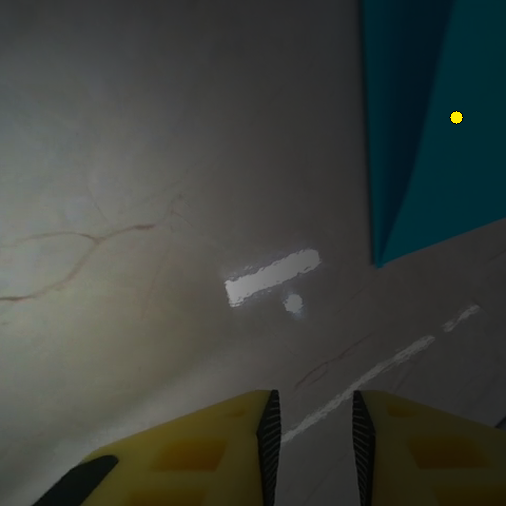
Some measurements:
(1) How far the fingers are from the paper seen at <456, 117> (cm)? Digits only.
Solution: 10.8
